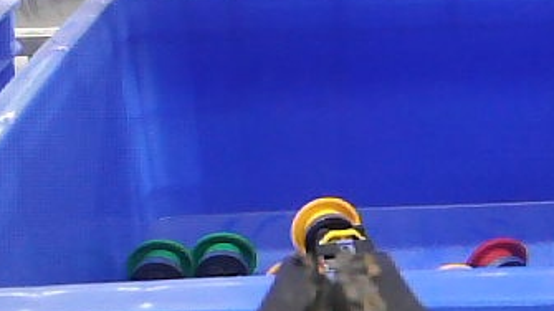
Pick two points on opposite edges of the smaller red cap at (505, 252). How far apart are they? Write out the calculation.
Real span: about 3.0 cm
Opposite edges: (473, 252), (526, 252)
Apparent span = 526 - 473 = 53 px
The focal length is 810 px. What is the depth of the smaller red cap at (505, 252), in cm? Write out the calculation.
Depth = focal length * real span / apparent span = 810 * 3.0 / 53 = 45.8 cm
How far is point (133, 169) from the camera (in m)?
0.50
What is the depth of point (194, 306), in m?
0.20
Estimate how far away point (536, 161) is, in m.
0.54
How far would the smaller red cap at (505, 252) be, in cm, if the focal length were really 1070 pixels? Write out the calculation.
Depth = focal length * real span / apparent span = 1070 * 3.0 / 53 = 60.6 cm
